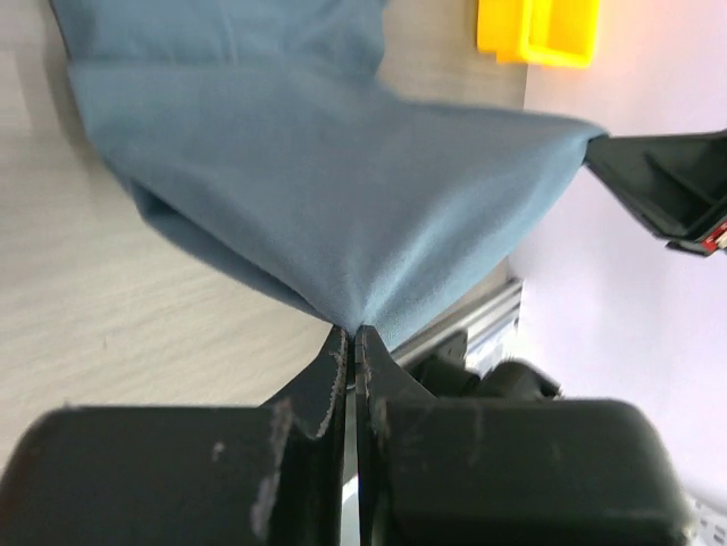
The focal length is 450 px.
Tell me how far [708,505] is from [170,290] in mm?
837

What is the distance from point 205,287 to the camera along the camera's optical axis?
0.985ft

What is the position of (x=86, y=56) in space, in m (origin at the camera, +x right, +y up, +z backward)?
(-0.135, 0.106, -0.214)

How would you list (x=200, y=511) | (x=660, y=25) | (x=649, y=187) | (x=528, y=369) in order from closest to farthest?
(x=200, y=511) → (x=649, y=187) → (x=528, y=369) → (x=660, y=25)

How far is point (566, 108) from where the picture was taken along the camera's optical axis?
0.66 m

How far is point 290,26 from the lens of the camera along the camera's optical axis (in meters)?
0.30

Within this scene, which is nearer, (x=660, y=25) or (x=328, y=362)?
(x=328, y=362)

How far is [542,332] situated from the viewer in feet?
2.58

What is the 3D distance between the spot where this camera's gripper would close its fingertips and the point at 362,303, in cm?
0.9

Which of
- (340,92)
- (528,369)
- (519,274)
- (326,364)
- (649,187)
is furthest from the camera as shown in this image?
(519,274)

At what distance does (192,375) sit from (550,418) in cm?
31.0

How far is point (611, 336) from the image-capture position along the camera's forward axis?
0.71 m

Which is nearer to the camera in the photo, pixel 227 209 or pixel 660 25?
pixel 227 209

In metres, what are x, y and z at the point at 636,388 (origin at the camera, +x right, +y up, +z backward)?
(0.435, -0.180, -0.706)

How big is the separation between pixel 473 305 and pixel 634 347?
0.918 feet

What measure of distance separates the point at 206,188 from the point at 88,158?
0.08m

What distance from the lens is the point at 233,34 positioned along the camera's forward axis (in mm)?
271

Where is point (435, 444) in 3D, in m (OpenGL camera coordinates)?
(0.005, -0.012, -0.031)

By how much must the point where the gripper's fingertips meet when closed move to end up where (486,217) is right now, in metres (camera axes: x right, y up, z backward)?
(0.058, 0.044, -0.050)

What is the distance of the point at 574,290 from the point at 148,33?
2.279ft

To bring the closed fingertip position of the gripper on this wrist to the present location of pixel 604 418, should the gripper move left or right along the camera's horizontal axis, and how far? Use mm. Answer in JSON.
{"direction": "right", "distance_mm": 21}

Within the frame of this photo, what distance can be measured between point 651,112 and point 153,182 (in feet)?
2.14

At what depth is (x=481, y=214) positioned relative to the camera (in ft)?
0.65

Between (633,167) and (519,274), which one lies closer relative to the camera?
(633,167)

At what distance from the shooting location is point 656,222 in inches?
11.02

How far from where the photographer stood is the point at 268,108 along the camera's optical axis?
0.884 ft

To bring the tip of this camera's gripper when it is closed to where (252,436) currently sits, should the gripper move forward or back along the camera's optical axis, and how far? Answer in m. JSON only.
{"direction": "back", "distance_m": 0.118}
